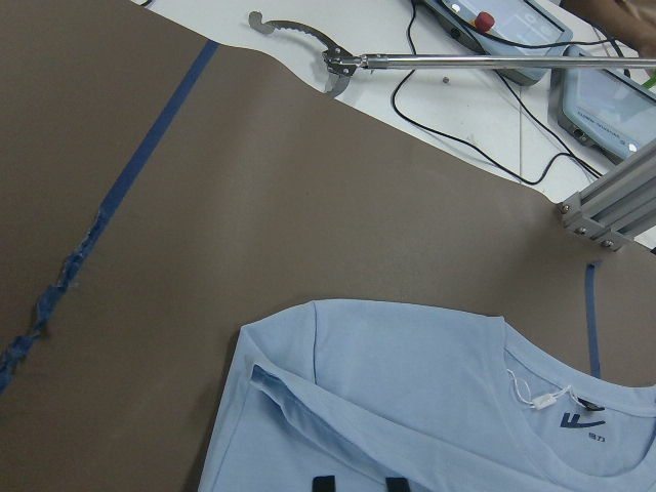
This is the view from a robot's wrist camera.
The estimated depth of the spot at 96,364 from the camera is 265 millimeters.
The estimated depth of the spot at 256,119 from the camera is 393 millimeters.
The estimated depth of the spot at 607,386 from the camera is 395 millimeters.
